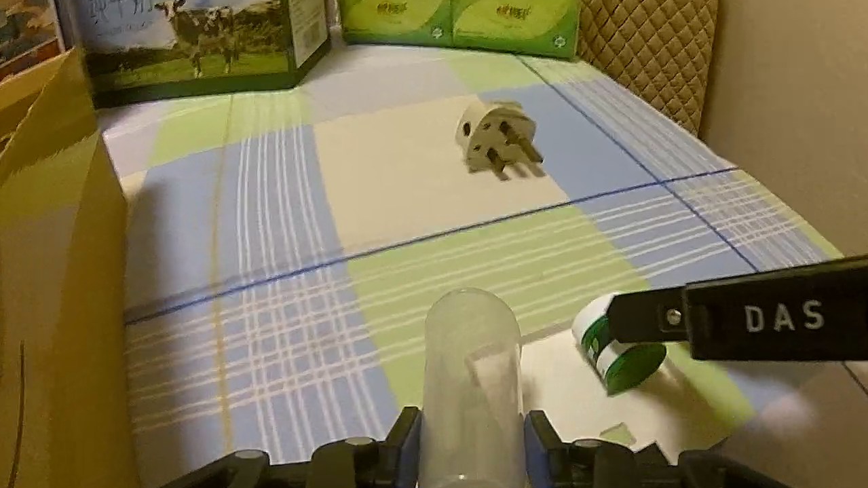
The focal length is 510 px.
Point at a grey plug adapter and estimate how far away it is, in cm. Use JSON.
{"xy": [499, 136], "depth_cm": 32.0}
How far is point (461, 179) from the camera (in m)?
0.33
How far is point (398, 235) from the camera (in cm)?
29.0
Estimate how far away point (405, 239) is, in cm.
28.7
